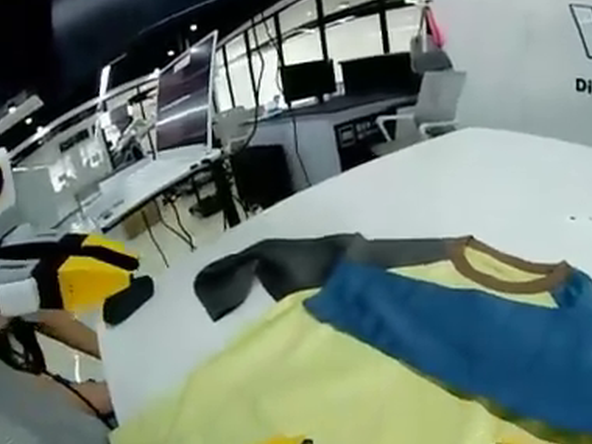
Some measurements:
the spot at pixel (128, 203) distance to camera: 0.54 m
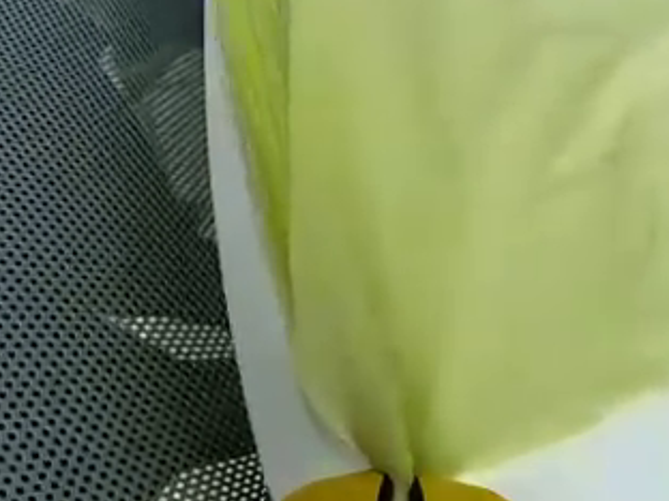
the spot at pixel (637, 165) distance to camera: 0.12 m
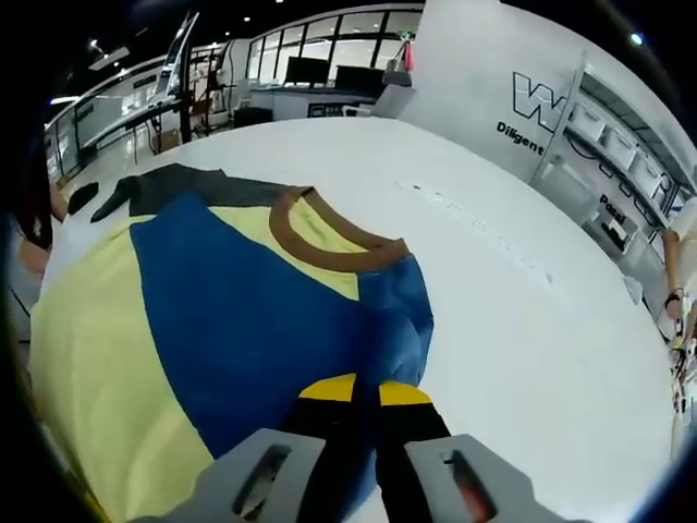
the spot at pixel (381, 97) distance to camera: 1.71 m
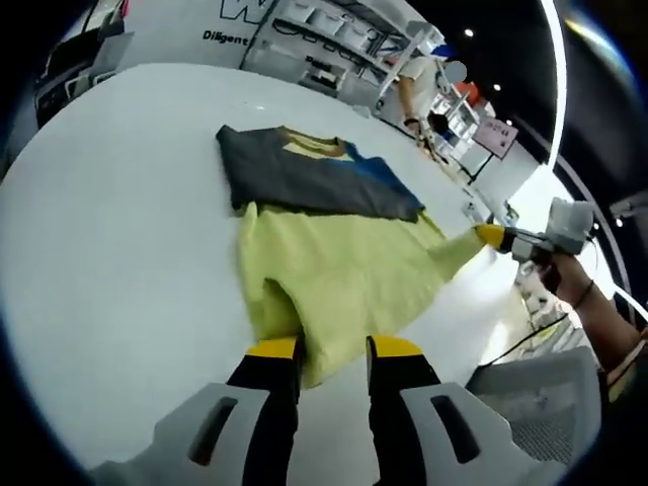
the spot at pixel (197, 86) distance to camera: 0.34 m
